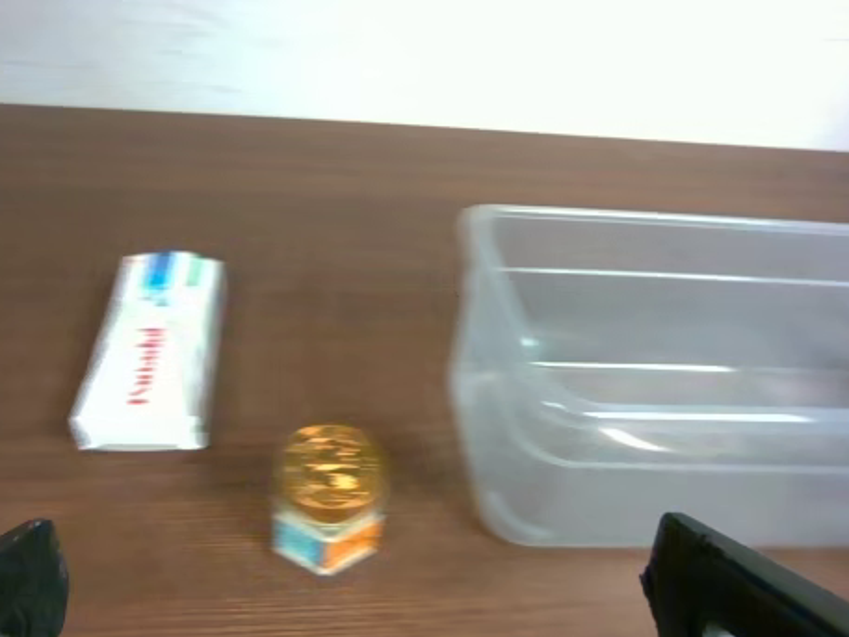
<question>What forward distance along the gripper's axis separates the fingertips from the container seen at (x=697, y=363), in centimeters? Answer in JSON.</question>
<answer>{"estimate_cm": 24.9}</answer>
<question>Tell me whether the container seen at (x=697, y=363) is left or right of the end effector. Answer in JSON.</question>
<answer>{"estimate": "right"}</answer>
